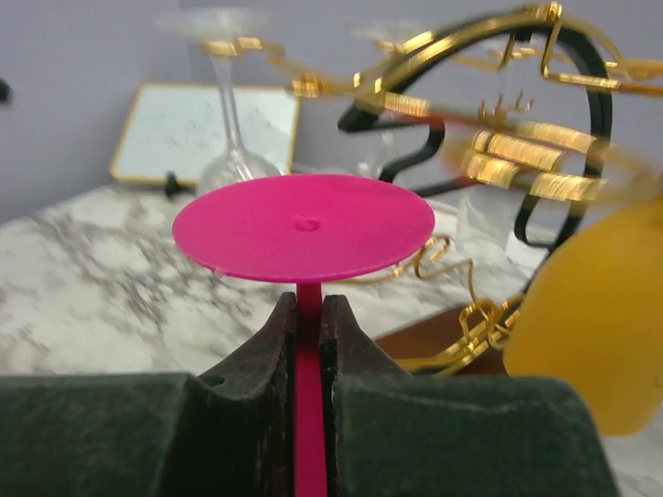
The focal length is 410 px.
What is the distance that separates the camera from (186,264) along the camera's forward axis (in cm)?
51.4

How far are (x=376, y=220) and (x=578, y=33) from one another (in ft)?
0.631

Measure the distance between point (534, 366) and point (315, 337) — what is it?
0.598 feet

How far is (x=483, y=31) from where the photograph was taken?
187 mm

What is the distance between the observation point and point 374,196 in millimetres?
135

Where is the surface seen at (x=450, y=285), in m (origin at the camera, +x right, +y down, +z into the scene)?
(0.140, 0.042, 0.488)

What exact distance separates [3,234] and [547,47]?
681mm

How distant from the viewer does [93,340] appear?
400 millimetres

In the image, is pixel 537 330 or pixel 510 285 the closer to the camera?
pixel 537 330

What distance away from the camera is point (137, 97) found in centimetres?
73.6

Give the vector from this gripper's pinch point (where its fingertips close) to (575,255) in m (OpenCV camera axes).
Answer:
(0.136, -0.016, 0.066)

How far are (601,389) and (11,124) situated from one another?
0.765 metres

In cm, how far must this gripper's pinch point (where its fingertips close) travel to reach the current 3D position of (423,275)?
35.7

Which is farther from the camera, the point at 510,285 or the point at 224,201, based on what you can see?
the point at 510,285

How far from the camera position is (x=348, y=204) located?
0.132 meters

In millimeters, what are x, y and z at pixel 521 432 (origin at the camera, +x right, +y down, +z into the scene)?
(15, 14, 32)

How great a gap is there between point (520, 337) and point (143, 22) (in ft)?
2.635

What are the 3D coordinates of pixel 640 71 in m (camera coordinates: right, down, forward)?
(0.203, -0.118, 0.266)

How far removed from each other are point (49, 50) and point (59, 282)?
1.242 feet

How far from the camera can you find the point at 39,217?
1.992ft

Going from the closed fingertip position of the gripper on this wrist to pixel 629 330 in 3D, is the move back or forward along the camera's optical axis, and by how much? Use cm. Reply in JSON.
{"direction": "forward", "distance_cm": 4.4}

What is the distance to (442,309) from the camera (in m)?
0.450

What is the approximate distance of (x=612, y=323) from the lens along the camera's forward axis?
0.197 m

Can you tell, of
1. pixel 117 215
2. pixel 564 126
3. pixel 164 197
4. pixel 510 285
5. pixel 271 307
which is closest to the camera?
pixel 271 307

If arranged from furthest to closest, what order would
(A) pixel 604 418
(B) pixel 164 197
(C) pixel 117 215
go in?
(B) pixel 164 197 → (C) pixel 117 215 → (A) pixel 604 418

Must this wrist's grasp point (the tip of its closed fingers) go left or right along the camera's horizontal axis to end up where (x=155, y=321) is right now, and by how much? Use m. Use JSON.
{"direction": "left", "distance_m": 0.179}

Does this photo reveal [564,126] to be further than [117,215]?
No
